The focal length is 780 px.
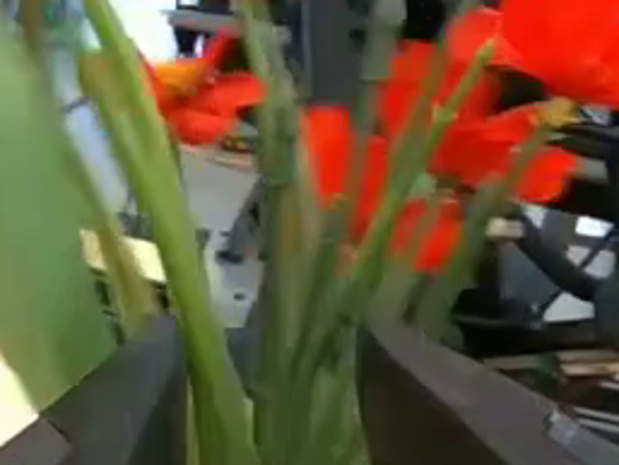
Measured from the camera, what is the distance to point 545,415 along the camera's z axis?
7.8cm

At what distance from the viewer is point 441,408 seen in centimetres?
7.9

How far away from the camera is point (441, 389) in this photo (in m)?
0.083

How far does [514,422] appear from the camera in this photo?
0.075 meters

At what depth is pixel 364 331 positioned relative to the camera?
0.103 m

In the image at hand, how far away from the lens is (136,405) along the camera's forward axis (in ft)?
0.246

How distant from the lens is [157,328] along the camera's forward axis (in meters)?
0.096
